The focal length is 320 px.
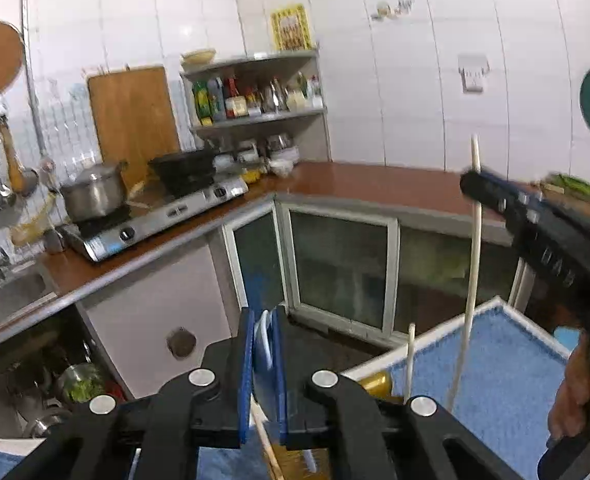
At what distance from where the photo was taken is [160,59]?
4.482 ft

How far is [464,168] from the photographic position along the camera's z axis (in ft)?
4.487

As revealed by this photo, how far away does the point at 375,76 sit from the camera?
143.8 cm

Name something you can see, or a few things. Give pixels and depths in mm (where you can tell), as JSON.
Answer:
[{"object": "blue towel", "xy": [505, 374], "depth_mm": 399}, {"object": "pale chopstick", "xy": [275, 462], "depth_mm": 234}, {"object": "flat white-blue utensil", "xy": [264, 353]}]

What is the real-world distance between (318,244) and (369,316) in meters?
0.395

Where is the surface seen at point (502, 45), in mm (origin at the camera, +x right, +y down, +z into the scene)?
(946, -844, 989)

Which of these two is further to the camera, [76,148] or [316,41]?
[316,41]

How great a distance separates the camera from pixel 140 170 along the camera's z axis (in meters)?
1.388

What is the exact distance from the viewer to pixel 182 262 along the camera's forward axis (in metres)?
1.127

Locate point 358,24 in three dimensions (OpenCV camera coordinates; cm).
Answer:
(35.5, -109.5, 134.1)

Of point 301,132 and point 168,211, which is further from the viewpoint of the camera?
point 301,132

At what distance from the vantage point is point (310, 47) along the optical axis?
1.559 metres

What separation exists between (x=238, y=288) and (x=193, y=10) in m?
1.584

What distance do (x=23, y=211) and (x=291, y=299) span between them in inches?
52.63

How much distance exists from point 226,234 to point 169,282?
0.919 ft

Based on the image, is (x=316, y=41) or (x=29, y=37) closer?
(x=29, y=37)

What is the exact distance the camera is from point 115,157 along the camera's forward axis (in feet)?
4.179

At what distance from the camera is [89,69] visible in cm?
107.8
